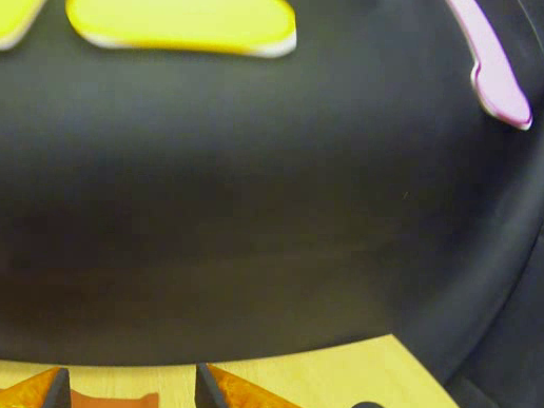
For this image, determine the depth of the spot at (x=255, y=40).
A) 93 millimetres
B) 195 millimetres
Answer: B
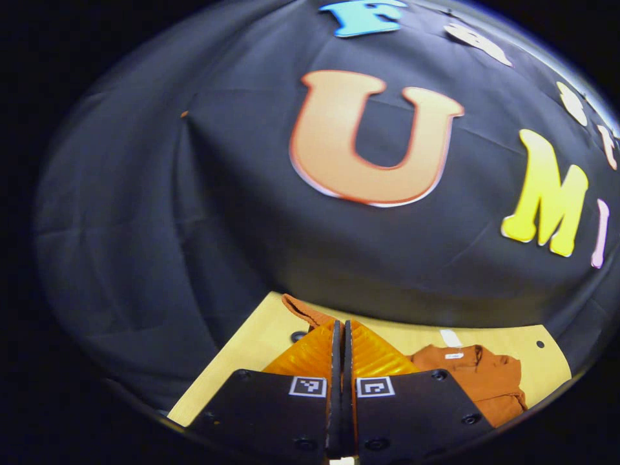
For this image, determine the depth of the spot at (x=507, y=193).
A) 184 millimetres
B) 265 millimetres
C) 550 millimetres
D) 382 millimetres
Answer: B
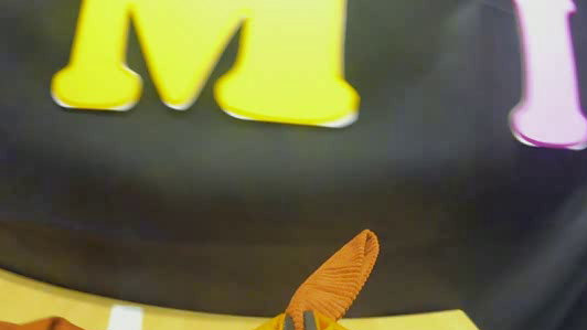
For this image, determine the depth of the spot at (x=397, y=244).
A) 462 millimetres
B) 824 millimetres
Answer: A
